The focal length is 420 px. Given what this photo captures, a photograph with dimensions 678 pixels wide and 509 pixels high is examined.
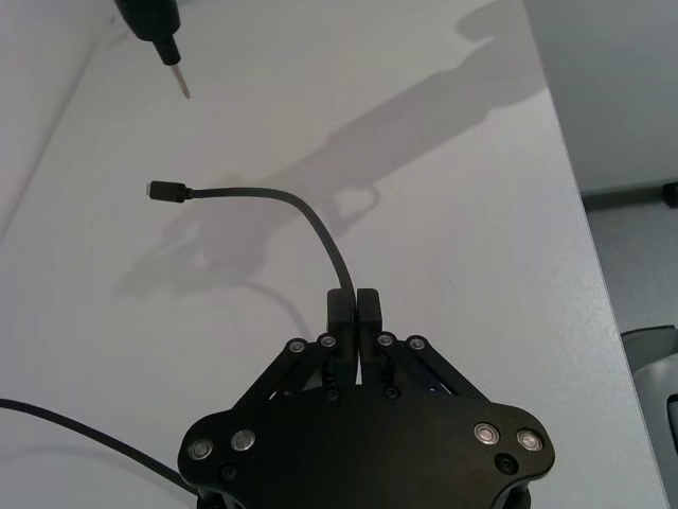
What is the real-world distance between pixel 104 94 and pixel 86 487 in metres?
0.518

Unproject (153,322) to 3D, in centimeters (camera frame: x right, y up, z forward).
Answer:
(-14.8, -5.3, 33.2)

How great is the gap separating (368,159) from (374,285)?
4.74 inches

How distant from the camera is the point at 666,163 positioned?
3.429 feet

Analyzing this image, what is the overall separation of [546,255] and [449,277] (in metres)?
0.062

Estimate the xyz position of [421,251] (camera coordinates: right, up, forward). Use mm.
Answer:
(58, 3, 293)

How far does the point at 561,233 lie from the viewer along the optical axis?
272 millimetres

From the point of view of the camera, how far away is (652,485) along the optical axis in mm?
194

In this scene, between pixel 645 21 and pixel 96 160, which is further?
pixel 645 21

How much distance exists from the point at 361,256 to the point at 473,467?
21.8cm

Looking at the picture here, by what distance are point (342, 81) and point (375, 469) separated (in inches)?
15.63

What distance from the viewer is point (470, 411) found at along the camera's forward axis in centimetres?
10.8

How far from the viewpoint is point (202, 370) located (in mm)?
295

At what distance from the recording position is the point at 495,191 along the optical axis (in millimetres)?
302

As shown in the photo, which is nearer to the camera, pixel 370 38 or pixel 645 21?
pixel 370 38

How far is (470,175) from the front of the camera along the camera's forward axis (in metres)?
0.315

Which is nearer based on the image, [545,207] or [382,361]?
[382,361]

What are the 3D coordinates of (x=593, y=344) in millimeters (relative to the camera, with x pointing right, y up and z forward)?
(144, -49, 232)

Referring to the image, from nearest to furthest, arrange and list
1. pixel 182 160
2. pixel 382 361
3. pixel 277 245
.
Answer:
pixel 382 361 < pixel 277 245 < pixel 182 160

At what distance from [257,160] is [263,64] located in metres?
0.159

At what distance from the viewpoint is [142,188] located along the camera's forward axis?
1.438 feet

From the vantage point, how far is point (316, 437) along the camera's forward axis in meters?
0.101

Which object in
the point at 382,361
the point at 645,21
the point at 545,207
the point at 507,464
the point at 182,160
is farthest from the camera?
the point at 645,21
